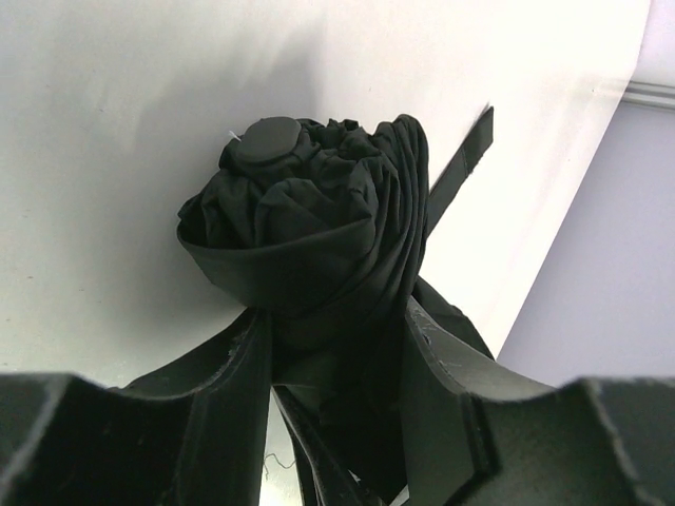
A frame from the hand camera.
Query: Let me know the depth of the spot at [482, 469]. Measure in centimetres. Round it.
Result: roughly 6 centimetres
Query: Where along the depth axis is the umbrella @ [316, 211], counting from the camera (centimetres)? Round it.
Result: roughly 11 centimetres
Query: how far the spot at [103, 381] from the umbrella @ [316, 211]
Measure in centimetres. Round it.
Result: roughly 8 centimetres
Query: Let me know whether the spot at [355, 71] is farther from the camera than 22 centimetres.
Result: no
